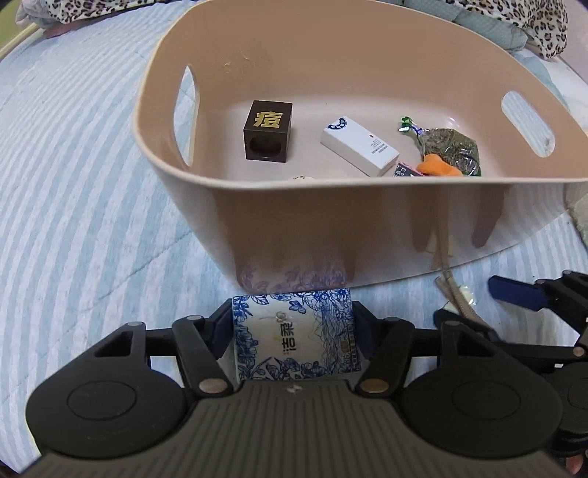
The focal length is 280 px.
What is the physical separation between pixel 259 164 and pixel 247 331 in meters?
0.129

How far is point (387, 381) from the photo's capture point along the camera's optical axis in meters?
0.061

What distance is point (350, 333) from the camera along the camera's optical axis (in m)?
0.125

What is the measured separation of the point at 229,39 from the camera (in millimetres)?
165

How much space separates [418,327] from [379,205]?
0.123 metres

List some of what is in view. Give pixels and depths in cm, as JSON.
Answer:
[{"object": "blue-flowered tissue pack", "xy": [296, 336], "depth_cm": 12.3}, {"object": "snack bag", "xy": [450, 149], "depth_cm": 20.2}, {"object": "striped bedcover", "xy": [74, 206], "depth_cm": 16.4}, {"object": "dark box", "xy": [268, 131], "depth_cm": 18.2}, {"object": "tan tub", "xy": [368, 235], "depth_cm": 8.3}, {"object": "white box", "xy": [359, 145], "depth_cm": 20.4}]

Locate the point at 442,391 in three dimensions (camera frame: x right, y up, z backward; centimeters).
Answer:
(3.6, -3.7, -5.2)

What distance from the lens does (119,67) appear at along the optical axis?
0.250 m

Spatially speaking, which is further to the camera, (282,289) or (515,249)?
(515,249)

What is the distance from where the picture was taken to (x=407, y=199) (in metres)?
0.063

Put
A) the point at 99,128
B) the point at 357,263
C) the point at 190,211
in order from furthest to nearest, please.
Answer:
the point at 99,128
the point at 357,263
the point at 190,211

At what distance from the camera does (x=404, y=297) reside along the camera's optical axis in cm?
16.2

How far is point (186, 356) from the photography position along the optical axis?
0.071 m

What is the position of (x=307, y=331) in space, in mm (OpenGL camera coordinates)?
(6, -43, -124)

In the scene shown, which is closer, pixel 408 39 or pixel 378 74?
pixel 408 39

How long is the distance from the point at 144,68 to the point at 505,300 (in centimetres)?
43.1

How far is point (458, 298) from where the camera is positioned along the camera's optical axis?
0.516ft

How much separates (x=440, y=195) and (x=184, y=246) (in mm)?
148
